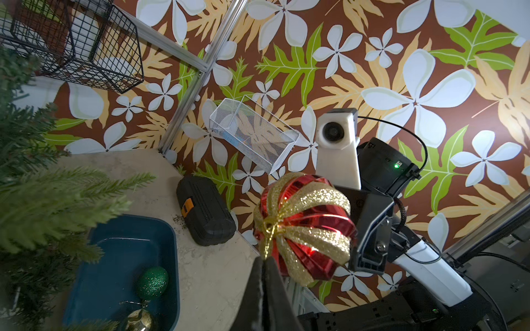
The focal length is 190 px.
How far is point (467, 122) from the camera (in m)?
0.52
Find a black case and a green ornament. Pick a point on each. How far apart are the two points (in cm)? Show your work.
Black case: at (208, 219), depth ~ 57.8 cm
Green ornament: at (151, 284), depth ~ 37.3 cm
Offset in the image plane ~ 8.3 cm
Depth offset = 57.8 - 37.3 = 20.5 cm
Straight-line distance = sqrt(offset in the image plane**2 + depth offset**2) = sqrt(8.3**2 + 20.5**2) = 22.1 cm
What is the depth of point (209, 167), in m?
0.81
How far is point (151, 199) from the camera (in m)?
0.58
